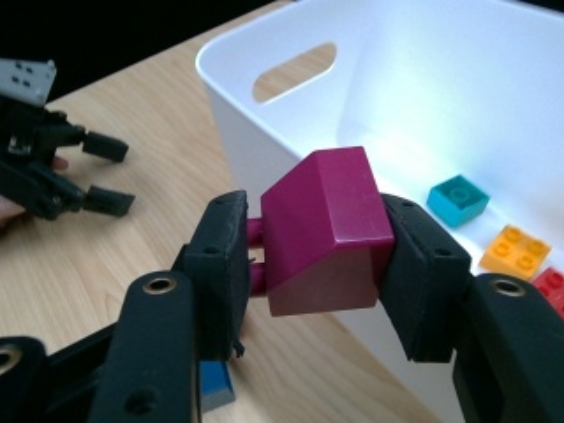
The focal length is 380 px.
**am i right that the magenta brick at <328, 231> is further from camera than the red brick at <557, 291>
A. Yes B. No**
B.

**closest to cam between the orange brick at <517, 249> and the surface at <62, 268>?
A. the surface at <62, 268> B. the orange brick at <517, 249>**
B.

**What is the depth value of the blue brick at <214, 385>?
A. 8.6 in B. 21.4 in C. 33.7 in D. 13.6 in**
A.

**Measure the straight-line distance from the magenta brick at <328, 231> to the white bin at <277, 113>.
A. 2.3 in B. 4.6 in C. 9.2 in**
C.

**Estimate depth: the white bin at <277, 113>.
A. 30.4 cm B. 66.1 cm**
A.

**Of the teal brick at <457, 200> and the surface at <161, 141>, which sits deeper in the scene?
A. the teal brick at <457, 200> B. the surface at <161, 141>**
B.

